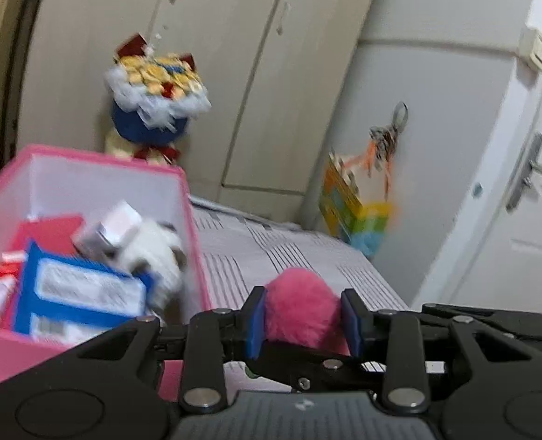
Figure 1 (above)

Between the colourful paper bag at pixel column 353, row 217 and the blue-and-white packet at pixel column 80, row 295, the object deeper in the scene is the colourful paper bag.
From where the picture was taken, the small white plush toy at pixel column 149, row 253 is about 0.30 m away.
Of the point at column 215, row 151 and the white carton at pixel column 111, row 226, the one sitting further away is the point at column 215, row 151.
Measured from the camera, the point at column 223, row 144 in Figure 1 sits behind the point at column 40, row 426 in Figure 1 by 1.09 m.
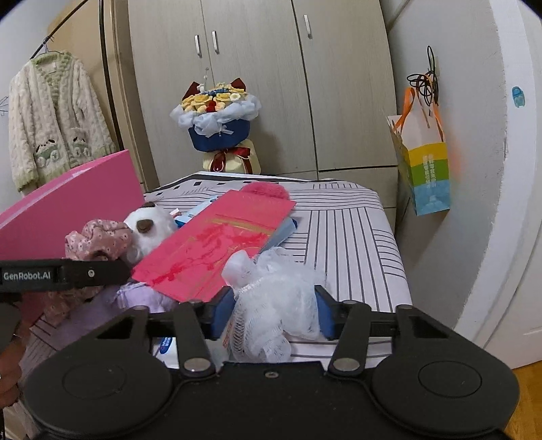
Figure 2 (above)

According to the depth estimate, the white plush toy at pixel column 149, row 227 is 0.22 m from the camera.
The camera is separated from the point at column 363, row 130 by 0.89 m.
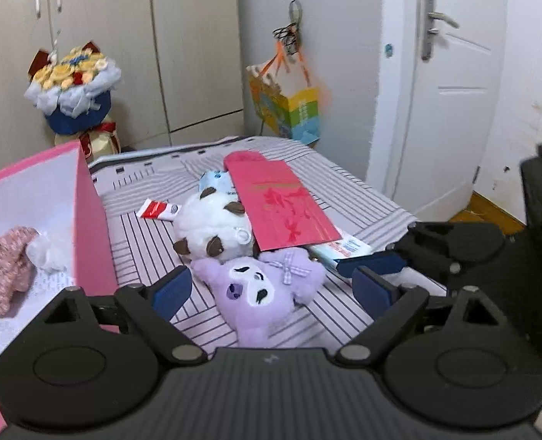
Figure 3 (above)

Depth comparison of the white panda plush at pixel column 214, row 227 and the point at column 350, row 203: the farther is the point at column 350, row 203.
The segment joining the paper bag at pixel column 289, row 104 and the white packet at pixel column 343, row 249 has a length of 0.56 m.
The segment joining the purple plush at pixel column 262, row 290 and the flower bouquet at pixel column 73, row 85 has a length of 0.66 m.
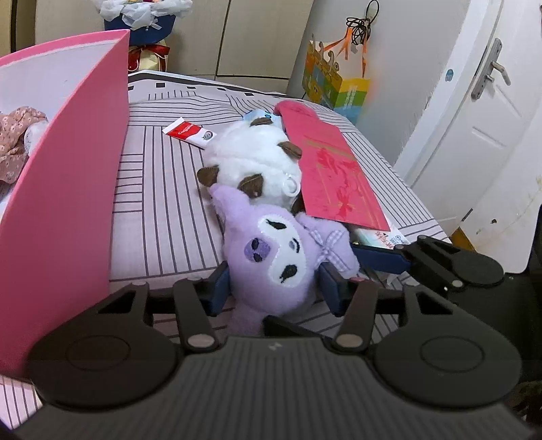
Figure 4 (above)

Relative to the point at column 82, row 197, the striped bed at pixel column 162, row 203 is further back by 0.10 m.
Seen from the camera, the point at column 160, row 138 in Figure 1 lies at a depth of 0.80 m.
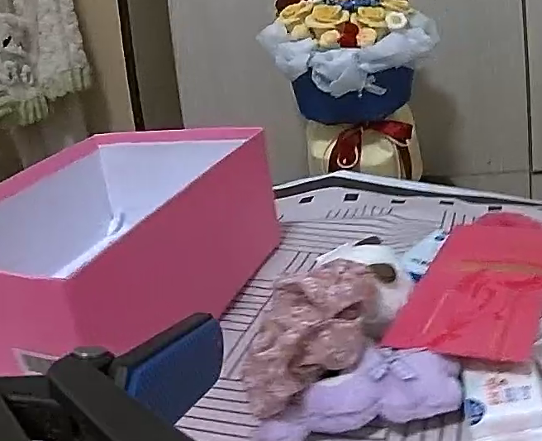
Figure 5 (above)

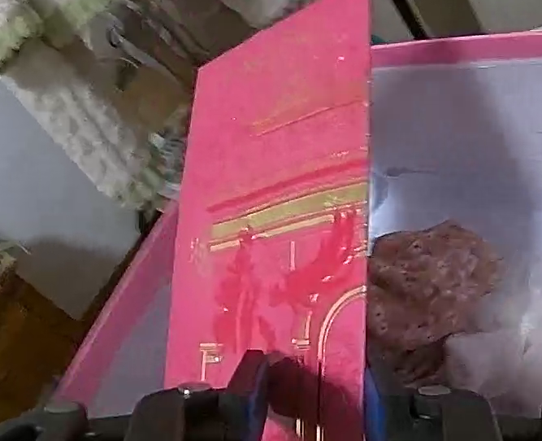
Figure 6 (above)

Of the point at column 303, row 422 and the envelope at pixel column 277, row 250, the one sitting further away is the envelope at pixel column 277, row 250.
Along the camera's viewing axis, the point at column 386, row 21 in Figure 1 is 1.05 m out.
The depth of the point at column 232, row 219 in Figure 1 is 0.63 m.
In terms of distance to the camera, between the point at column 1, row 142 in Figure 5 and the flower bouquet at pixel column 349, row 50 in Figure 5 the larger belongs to the point at column 1, row 142 in Figure 5.
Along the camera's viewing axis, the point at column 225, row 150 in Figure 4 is 0.18 m out.
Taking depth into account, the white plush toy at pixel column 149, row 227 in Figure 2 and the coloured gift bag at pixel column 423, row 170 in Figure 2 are 0.57 m apart.
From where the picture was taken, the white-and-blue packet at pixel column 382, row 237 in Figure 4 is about 0.21 m away.
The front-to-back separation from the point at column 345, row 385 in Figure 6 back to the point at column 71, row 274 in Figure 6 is 1.42 m.
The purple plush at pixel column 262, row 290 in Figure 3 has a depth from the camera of 0.23 m.
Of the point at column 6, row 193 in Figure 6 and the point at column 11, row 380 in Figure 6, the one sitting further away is the point at column 6, row 193 in Figure 6.
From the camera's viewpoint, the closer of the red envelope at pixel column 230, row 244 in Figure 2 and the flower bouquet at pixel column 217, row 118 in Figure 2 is the red envelope.
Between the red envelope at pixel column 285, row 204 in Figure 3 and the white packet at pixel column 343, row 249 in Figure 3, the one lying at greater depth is the red envelope.
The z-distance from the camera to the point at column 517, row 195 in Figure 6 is 0.27 m.
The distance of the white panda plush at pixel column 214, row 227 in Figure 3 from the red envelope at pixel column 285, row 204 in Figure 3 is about 0.10 m.
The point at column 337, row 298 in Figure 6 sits 0.14 m from the camera.
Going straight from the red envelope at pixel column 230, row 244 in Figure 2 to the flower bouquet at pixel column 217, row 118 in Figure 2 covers 0.58 m.
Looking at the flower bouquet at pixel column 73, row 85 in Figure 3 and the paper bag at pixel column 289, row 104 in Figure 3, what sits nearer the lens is the flower bouquet.
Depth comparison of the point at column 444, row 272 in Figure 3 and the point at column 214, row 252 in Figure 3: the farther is the point at column 214, row 252 in Figure 3.
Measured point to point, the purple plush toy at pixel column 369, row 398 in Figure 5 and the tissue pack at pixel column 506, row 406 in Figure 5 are 0.07 m apart.
